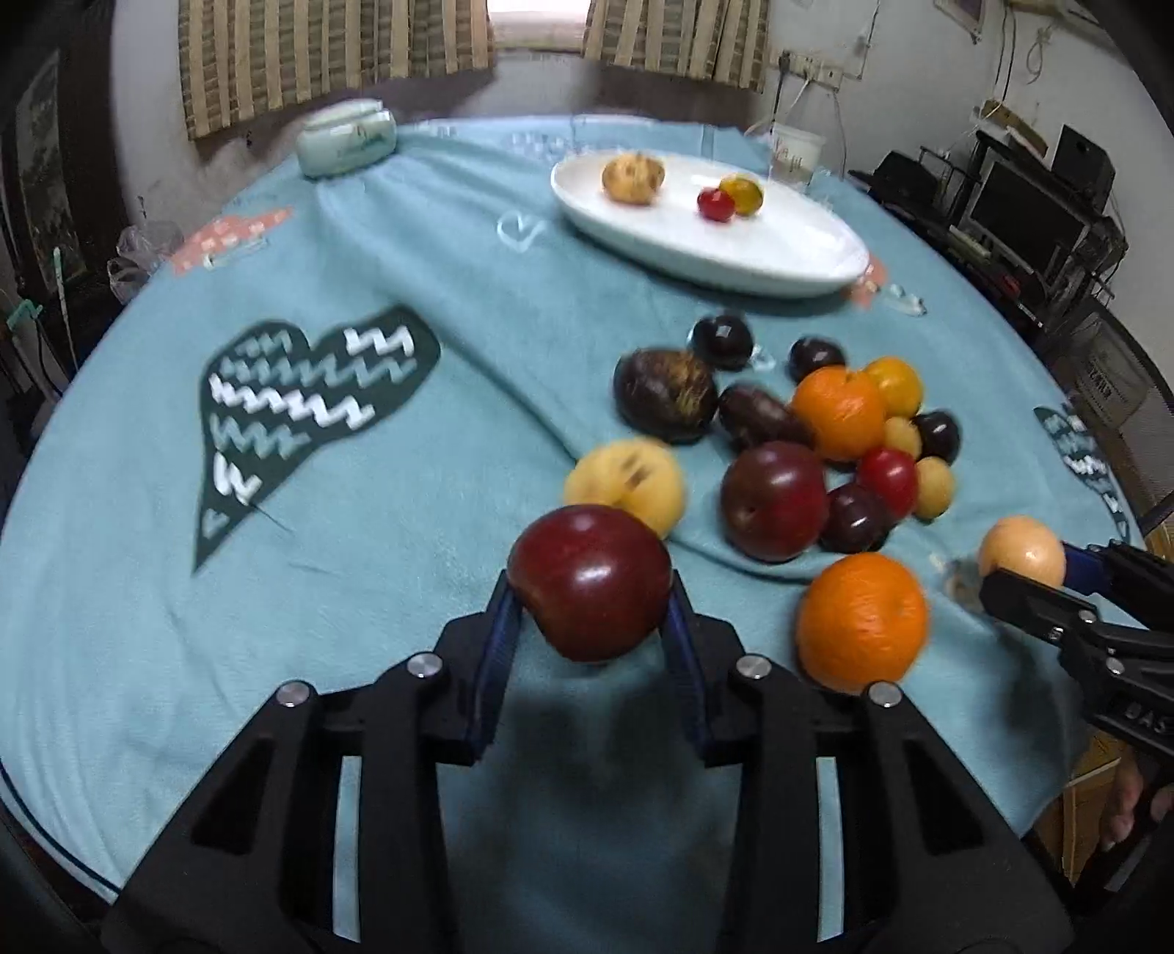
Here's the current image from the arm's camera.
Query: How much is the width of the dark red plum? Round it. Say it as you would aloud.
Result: Four centimetres.
